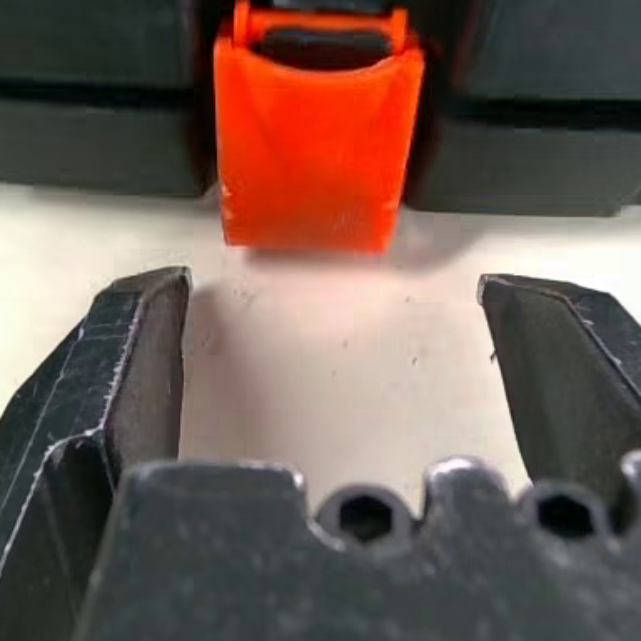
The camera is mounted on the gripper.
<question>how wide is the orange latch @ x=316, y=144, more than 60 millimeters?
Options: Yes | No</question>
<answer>No</answer>
